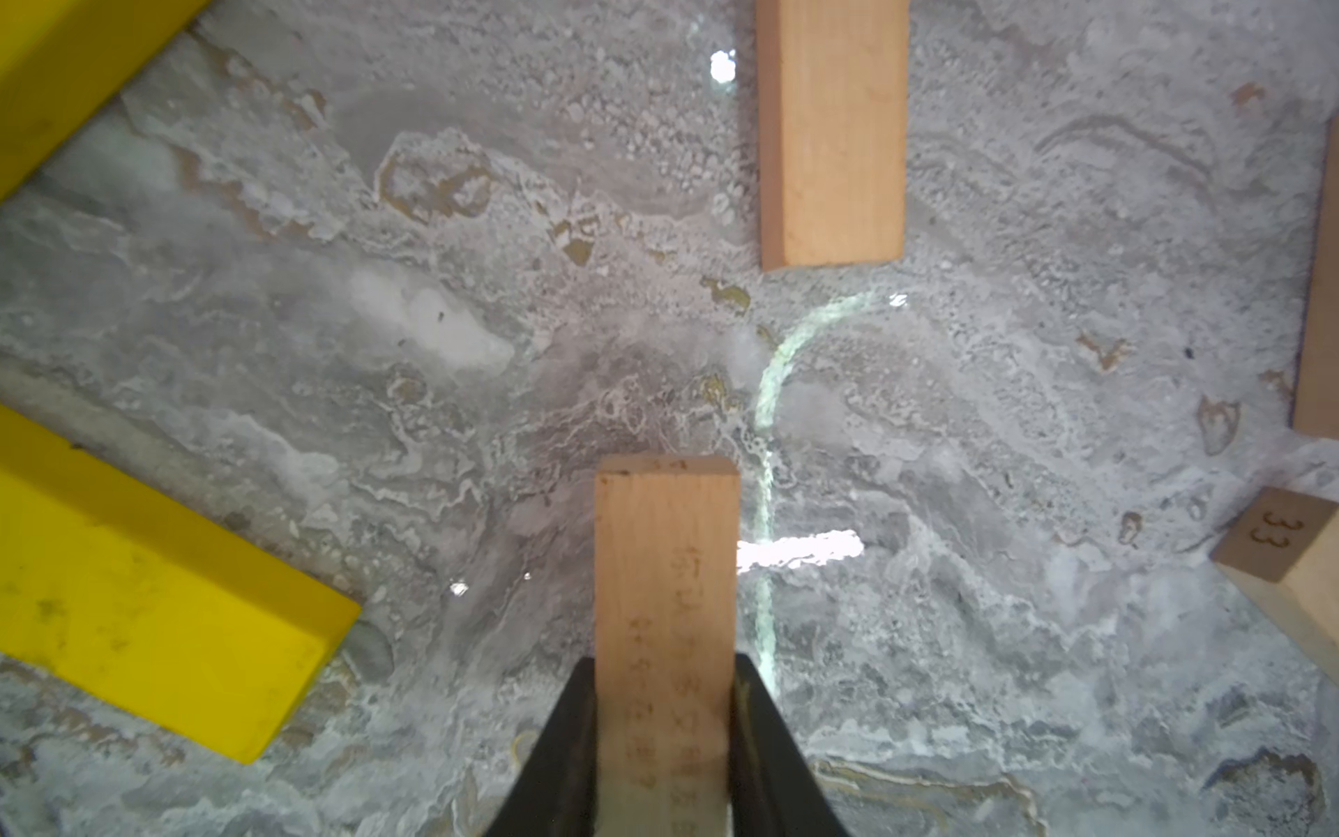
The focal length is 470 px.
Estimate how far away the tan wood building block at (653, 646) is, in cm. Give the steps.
Actual size ≈ 2.4 cm
Opposite edges: (595, 646), (734, 647)
Apparent size = sqrt((734 - 595)^2 + (647 - 646)^2) = 139 px
Depth = focal length * actual size / apparent size = 470 * 2.4 / 139 = 8.1 cm
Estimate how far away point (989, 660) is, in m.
0.128
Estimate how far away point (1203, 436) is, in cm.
12.4
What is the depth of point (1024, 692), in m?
0.131
